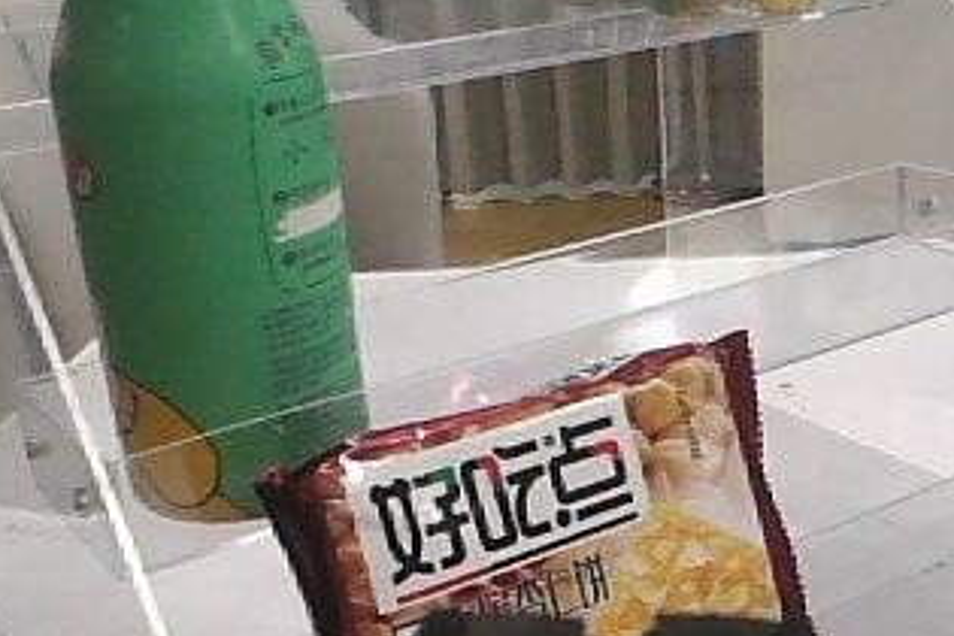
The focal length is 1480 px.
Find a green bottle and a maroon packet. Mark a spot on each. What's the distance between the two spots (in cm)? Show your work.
Green bottle: pixel (189, 95), depth ~ 34.5 cm
Maroon packet: pixel (601, 498), depth ~ 38.2 cm
Difference across the image ~ 13.5 cm
Depth difference = 38.2 - 34.5 = 3.7 cm
Distance = sqrt(difference across the image**2 + depth difference**2) = sqrt(13.5**2 + 3.7**2) = 14.0 cm
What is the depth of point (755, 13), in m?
0.533
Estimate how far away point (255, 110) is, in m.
0.352
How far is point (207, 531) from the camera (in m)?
0.380
